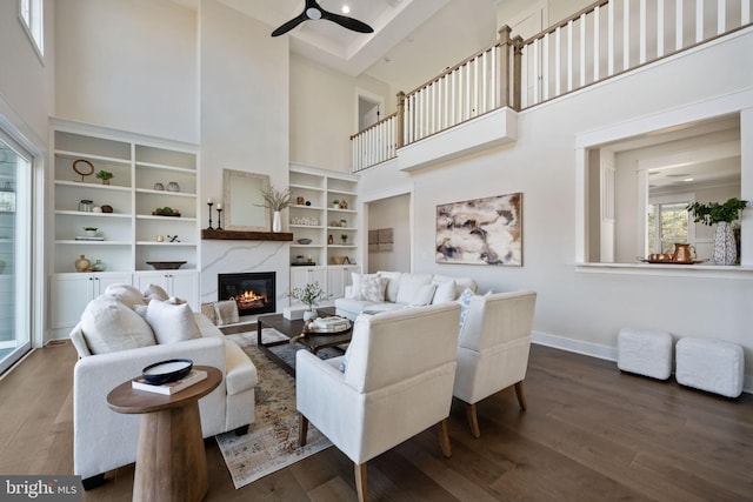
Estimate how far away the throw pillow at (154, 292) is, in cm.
326.8
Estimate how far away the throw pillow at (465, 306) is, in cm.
223.6
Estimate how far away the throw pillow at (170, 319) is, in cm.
193.9
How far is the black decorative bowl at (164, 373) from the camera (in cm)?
144.3
